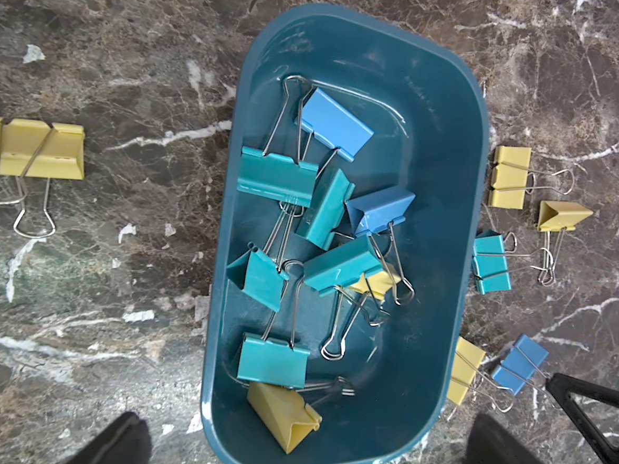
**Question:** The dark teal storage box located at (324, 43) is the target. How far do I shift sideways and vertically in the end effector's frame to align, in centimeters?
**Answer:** 1.2 to the right and 8.7 up

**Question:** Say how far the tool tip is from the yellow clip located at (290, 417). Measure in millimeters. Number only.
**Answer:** 132

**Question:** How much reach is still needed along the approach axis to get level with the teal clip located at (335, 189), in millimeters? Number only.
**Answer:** 165

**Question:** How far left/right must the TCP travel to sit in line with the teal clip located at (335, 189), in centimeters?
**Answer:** 2.1 to the right

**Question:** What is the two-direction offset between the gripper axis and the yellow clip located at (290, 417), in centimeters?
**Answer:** 0.9 to the left and 10.3 down

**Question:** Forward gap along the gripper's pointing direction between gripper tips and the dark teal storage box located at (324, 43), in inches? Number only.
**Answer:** 6.6

